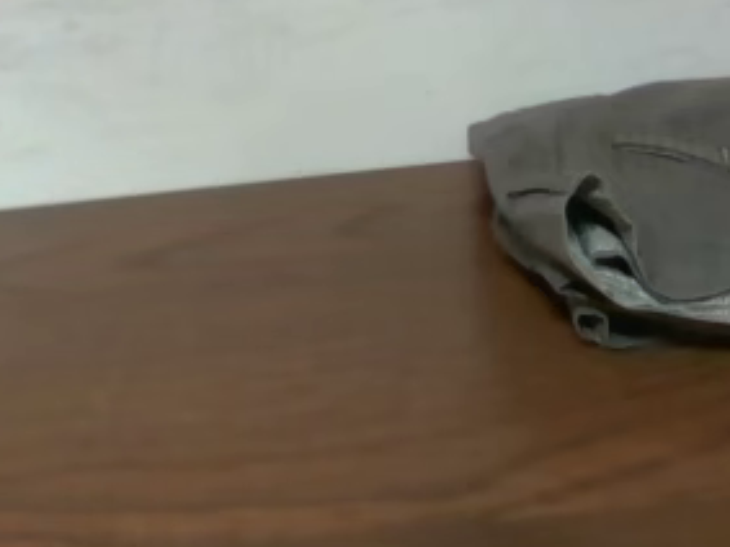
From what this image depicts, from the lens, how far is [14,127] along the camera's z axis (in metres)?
0.60

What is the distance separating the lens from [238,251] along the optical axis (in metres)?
0.54

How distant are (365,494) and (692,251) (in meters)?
0.20

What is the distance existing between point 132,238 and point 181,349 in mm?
150

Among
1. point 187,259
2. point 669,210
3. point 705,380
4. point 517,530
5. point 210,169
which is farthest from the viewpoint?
point 210,169

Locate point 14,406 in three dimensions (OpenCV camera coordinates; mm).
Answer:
(-174, 66, 417)

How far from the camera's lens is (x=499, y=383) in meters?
0.39

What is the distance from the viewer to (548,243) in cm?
38.2

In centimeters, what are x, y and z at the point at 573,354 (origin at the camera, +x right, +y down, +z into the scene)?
(10.2, 4.0, 40.6)

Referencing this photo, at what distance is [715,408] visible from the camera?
0.36 metres

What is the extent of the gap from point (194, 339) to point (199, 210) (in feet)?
0.55

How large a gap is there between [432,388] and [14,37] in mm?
389

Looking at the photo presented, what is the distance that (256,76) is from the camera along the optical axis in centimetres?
59.0

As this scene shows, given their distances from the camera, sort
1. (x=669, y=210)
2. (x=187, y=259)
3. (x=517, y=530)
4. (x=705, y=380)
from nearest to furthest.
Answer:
(x=517, y=530), (x=705, y=380), (x=669, y=210), (x=187, y=259)

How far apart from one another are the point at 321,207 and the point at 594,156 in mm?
199

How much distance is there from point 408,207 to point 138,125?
0.680ft

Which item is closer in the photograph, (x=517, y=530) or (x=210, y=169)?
(x=517, y=530)

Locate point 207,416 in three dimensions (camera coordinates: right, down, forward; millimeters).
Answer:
(-74, 68, 395)

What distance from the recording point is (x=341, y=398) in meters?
0.40

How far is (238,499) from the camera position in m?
0.34

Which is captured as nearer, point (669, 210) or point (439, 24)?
point (669, 210)

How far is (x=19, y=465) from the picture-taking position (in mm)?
377

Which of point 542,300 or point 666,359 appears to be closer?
point 666,359
